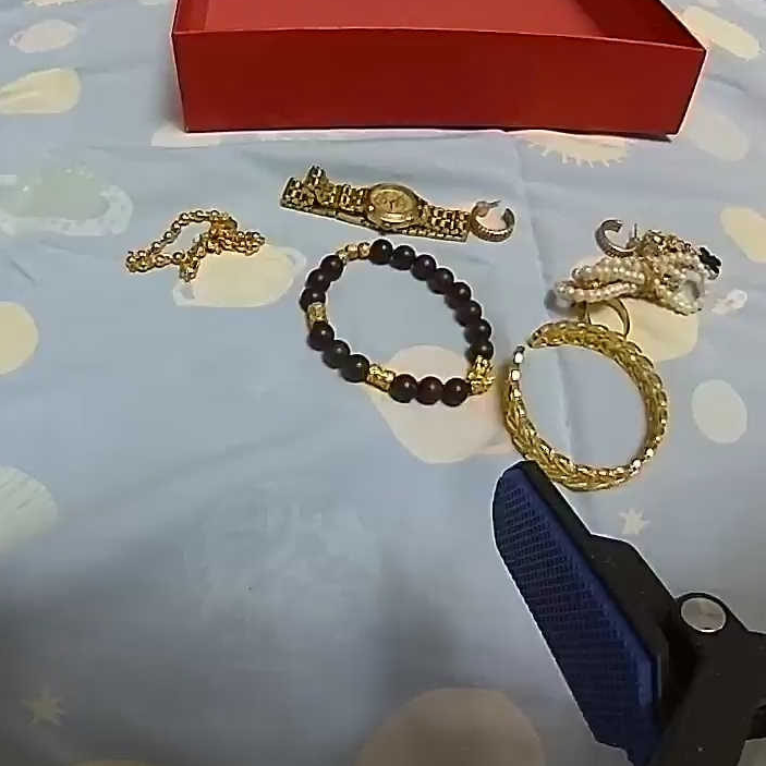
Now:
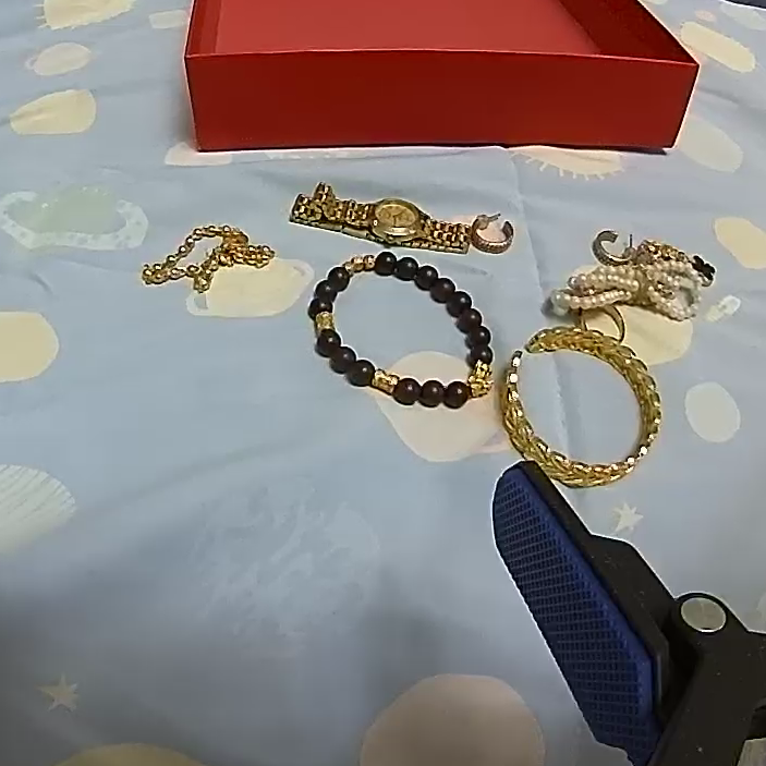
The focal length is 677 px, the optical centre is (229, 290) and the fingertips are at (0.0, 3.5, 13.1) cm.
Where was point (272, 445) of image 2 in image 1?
[264, 444]
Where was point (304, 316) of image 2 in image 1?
[295, 306]
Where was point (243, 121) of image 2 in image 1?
[233, 101]
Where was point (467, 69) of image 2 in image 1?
[469, 49]
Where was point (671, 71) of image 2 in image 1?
[677, 56]
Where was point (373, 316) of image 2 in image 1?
[368, 308]
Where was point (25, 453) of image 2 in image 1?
[4, 452]
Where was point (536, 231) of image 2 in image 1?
[538, 219]
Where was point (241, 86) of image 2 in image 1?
[231, 64]
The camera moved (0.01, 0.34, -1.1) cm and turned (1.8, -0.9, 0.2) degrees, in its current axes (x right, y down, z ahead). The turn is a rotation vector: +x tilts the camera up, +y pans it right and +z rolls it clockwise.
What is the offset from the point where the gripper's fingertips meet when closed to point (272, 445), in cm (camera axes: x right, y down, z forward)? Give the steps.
Match in image 1: (264, 444)
Lens distortion: small
Without the rotation = (264, 444) rotated by (-1.8, 0.9, -0.2) degrees = (276, 467)
Shift in y = 467 - 445 = 22 px
Pixels from centre = 467 - 290 = 177 px
Depth = (focal length · move down - pixels from centre · move ahead) / shift = (677 · 0.34 - 177 · (-1.1)) / 22 = (230.18 - (-194.7)) / 22 = 424.88 / 22 = 19.3 cm
Right of the camera = (x - centre x) · depth / focal length = (272 - 229) · 19.3 / 677 = 1.2 cm
Down from the camera = (y - centre y) · depth / focal length = (445 - 290) · 19.3 / 677 = 4.4 cm
Offset = (right, down, depth) - fingertips = (1.2, 4.4, 19.3) - (0.0, 3.5, 13.1) = (1.2, 0.9, 6.2) cm
Between the fingers? no
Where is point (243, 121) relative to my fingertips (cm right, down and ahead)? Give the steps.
Match in image 1: (233, 101)
Lens distortion: small
Without the rotation = (233, 101) rotated by (-1.8, 0.9, -0.2) degrees = (243, 124)
Shift in y = 124 - 121 = 3 px, too small to triangulate
Depth ≈ 28.8 cm
Right of the camera = (x - centre x) · depth / focal length = (243 - 229) · 28.8 / 677 = 0.6 cm
Down from the camera = (y - centre y) · depth / focal length = (121 - 290) · 28.8 / 677 = -7.2 cm
Offset = (right, down, depth) - fingertips = (0.6, -7.2, 28.8) - (0.0, 3.5, 13.1) = (0.6, -10.7, 15.7) cm
Between the fingers? no
